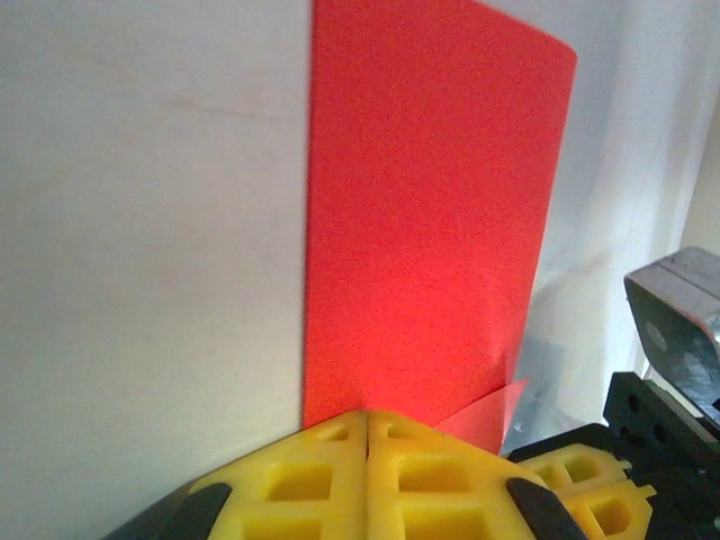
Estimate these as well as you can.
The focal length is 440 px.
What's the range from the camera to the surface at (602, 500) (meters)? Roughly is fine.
0.13

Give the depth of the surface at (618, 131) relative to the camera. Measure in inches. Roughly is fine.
8

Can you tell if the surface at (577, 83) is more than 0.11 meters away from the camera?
yes

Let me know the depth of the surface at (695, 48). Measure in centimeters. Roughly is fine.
30

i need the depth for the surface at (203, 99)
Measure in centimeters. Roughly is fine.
5

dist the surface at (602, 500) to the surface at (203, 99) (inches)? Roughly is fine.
6

